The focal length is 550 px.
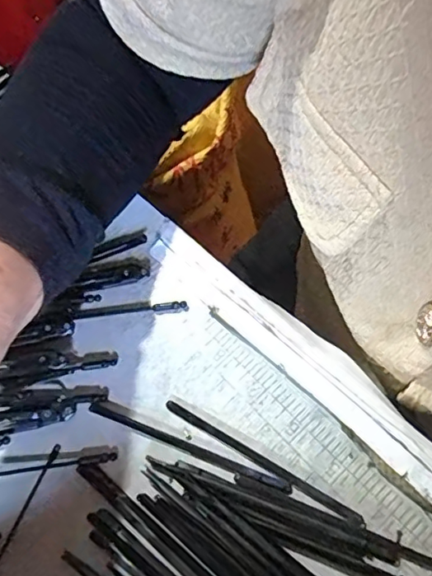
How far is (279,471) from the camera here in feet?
0.776

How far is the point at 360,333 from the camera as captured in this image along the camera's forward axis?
0.262 meters

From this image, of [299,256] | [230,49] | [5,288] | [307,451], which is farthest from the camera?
[299,256]

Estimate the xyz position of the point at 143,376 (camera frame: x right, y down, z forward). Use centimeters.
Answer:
(-3.4, 4.3, 27.1)

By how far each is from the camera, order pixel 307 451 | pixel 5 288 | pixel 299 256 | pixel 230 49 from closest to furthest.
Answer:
pixel 5 288
pixel 307 451
pixel 230 49
pixel 299 256

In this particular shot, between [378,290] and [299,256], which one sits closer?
[378,290]

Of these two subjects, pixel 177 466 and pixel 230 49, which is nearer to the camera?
pixel 177 466

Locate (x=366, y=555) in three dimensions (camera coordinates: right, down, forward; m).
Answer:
(0.060, 0.107, 0.213)

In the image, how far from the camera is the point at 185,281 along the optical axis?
0.957 feet

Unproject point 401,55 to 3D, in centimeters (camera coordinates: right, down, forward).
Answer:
(6.1, -7.6, 18.0)

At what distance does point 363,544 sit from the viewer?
215mm

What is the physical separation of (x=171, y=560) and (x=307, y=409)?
8.5 cm

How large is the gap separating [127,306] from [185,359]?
1.74 inches

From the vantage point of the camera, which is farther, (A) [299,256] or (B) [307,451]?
(A) [299,256]

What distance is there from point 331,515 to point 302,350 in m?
0.074

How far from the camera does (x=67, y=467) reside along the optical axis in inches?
10.04

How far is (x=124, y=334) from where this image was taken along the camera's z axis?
0.935 feet

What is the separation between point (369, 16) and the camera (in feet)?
0.602

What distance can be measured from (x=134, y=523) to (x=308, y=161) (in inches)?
6.75

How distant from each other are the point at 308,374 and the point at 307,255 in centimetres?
16.1

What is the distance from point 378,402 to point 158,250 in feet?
0.465

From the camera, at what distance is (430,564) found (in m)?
0.206

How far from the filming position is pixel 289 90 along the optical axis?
0.787ft
